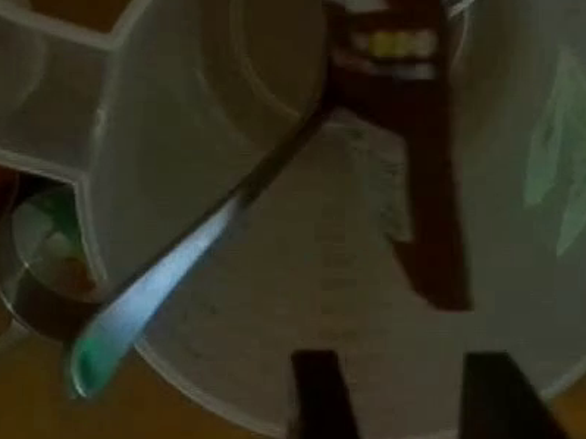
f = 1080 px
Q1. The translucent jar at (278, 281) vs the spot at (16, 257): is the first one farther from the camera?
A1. No

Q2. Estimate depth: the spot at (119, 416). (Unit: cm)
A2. About 39.9 cm

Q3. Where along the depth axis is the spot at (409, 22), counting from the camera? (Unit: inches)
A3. About 10.4 in

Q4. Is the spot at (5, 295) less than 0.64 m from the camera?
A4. Yes

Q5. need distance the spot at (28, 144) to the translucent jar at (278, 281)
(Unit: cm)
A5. About 8.6 cm

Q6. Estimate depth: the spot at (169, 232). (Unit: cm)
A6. About 25.8 cm

